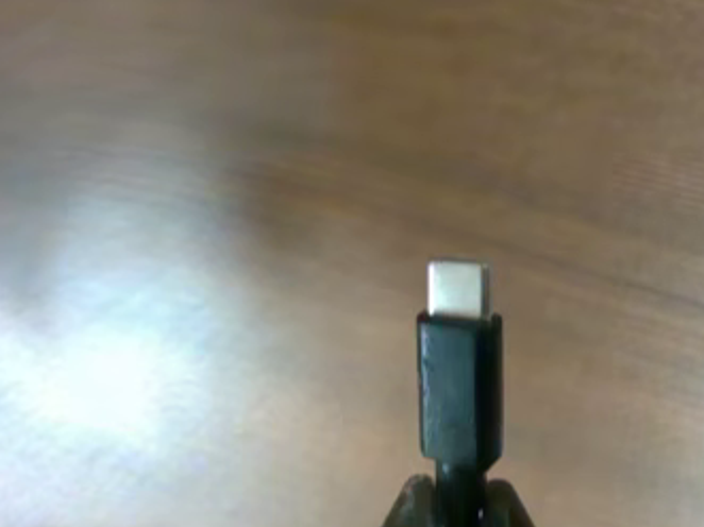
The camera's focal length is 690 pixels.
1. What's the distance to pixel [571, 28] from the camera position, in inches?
Approximately 7.5 inches.
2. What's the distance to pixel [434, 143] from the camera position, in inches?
Approximately 8.7 inches.
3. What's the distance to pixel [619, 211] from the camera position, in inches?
Approximately 7.9 inches.
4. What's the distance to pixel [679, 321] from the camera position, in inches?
Approximately 8.0 inches.
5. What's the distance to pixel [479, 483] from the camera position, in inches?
Approximately 3.5 inches.
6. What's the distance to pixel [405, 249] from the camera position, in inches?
Approximately 9.3 inches.
